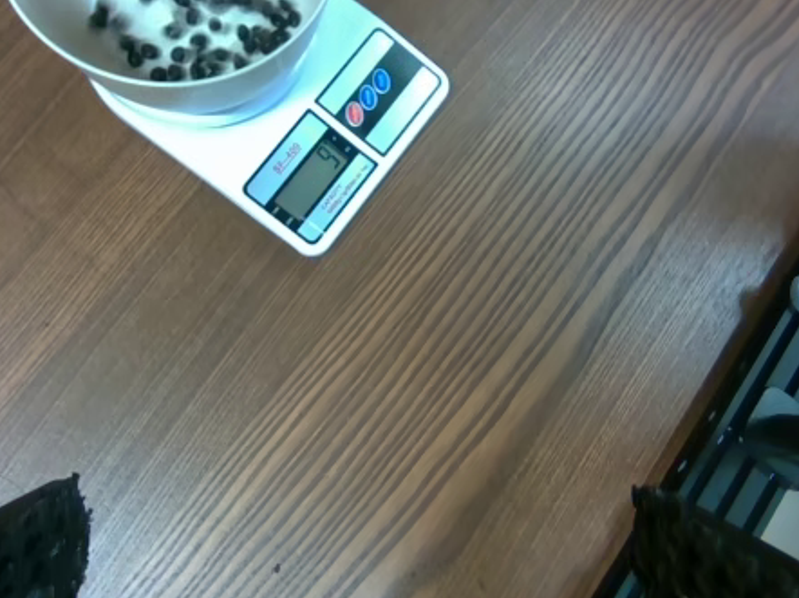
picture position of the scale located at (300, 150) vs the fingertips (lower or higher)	higher
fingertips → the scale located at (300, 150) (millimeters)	297
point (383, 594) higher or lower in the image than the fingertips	lower
